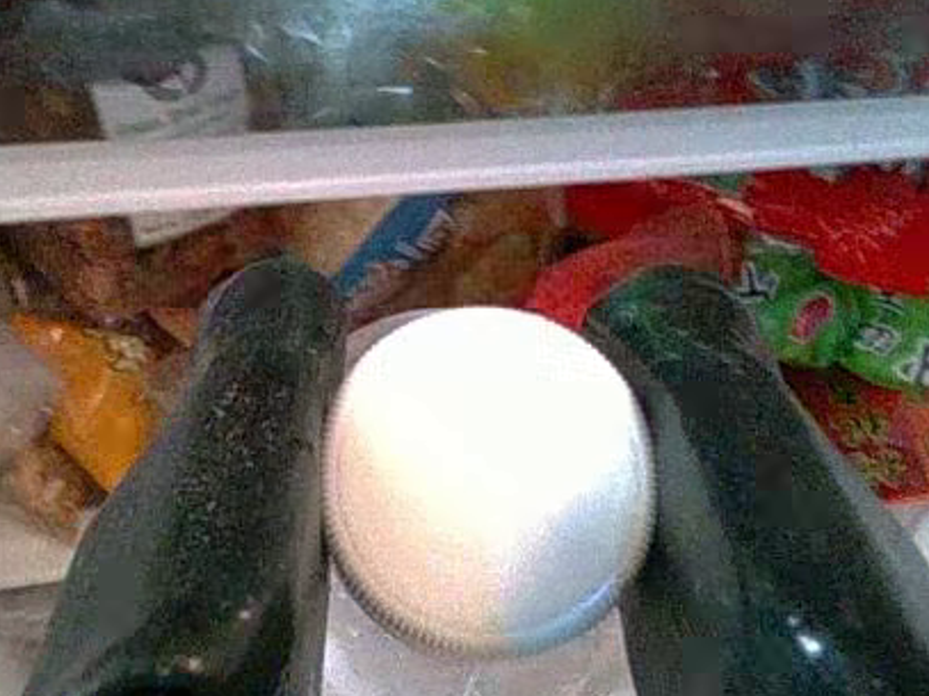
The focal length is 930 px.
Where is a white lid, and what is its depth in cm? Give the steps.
Position in the image: (489, 471)
Edge pixels: (488, 309), (488, 653)
Span in pixels = 653 - 309 = 344 px
Physical span ≈ 2.9 cm
Depth = focal length * physical span / span in pixels = 930 * 2.9 / 344 = 7.8 cm
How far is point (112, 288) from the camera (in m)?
0.396
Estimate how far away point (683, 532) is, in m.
0.070
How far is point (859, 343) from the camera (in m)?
0.435
